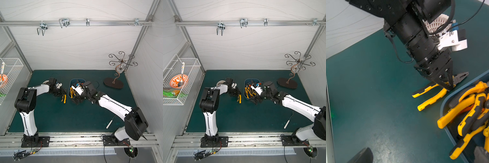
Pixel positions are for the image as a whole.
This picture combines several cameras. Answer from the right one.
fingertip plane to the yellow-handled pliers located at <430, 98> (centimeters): 22.1
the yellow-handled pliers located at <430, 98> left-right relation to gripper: right
